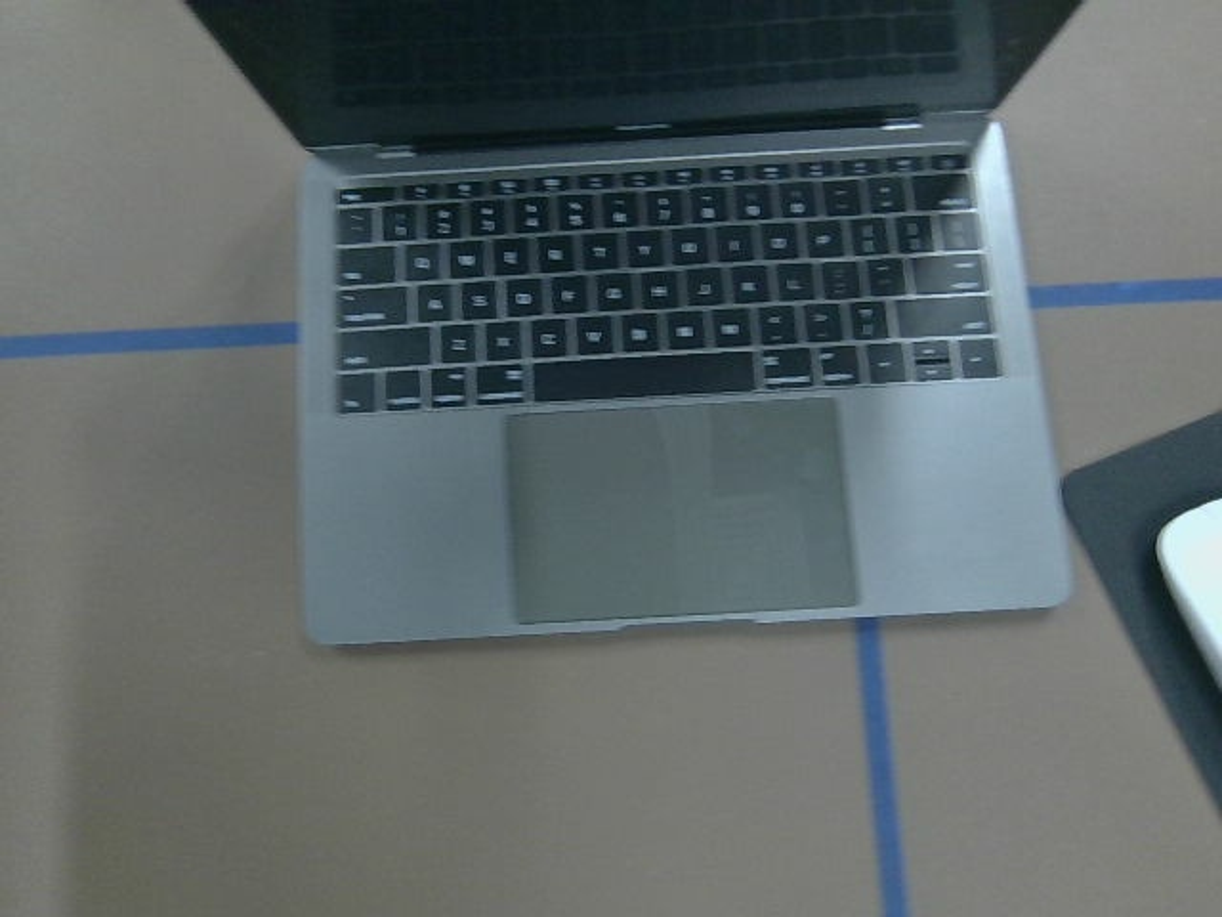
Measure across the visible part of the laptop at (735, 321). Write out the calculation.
Physical size ≈ 30.7 cm
Opposite edges: (300, 321), (1032, 321)
Size in the image = 1032 - 300 = 732 px
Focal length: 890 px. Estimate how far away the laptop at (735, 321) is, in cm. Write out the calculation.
Depth = focal length * physical size / size in the image = 890 * 30.7 / 732 = 37.3 cm
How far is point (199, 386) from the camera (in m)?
0.381
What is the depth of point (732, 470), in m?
0.362
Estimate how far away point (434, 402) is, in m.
0.369
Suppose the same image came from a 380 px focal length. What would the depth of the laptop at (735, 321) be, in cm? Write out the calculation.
Depth = focal length * physical size / size in the image = 380 * 30.7 / 732 = 15.9 cm
